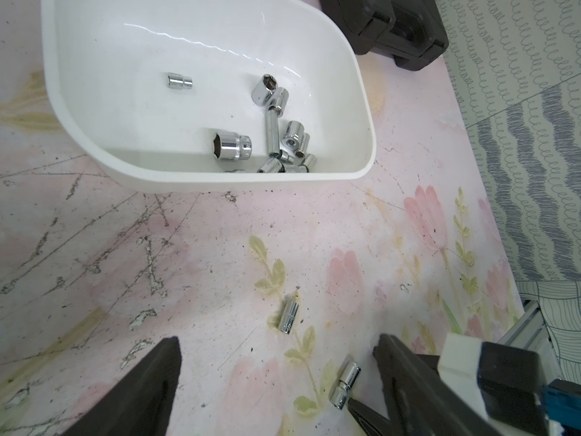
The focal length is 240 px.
<question>Is the point at <361, 28> out past 29in from the camera? Yes or no?</question>
<answer>no</answer>
<question>At what distance from the camera does the point at <66, 322> appear? (Unit: inches)</question>
<answer>It's about 5.8in away.</answer>
<question>I need to know which is nearer the camera, the point at <115, 305> or the point at <552, 61>.</question>
<answer>The point at <115, 305>, it seems.</answer>
